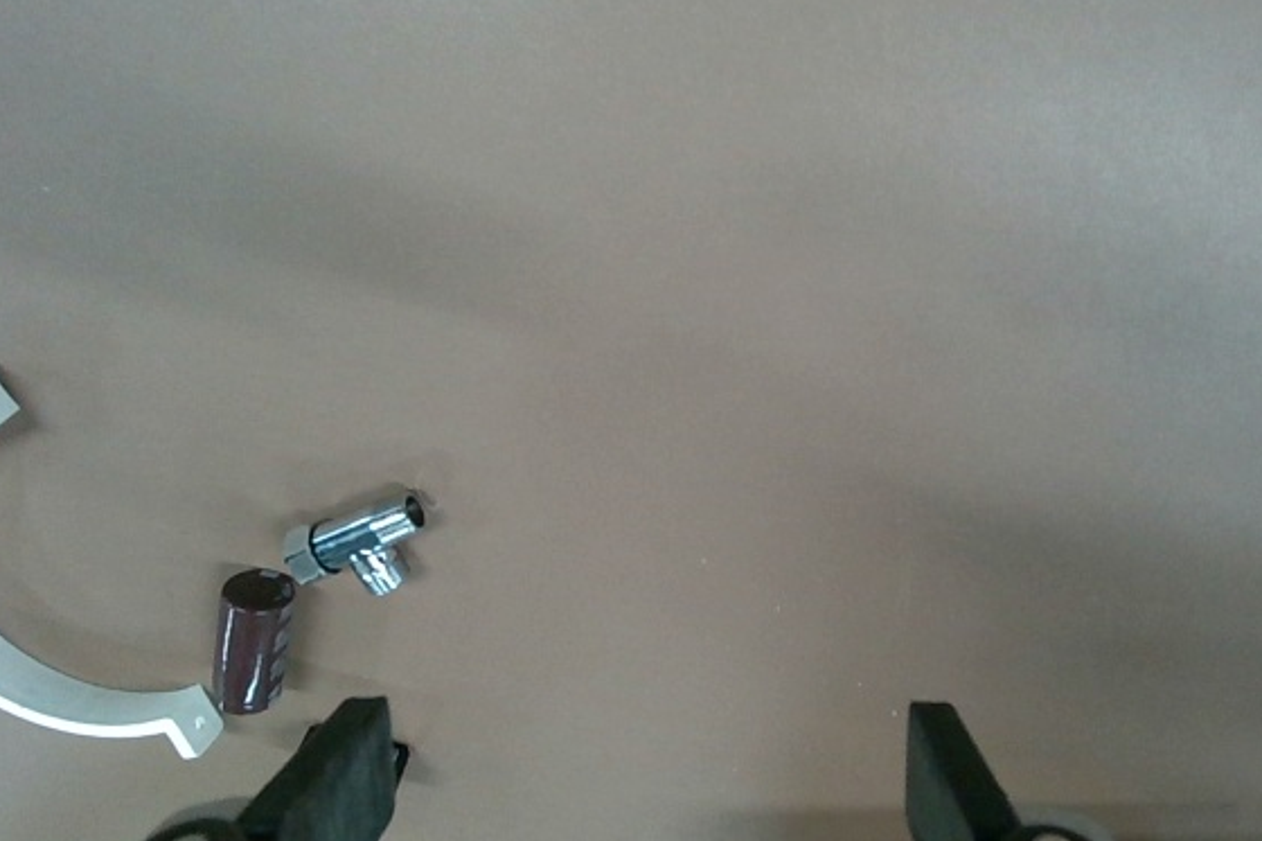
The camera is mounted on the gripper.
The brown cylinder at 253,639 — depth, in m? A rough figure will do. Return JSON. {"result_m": 0.38}
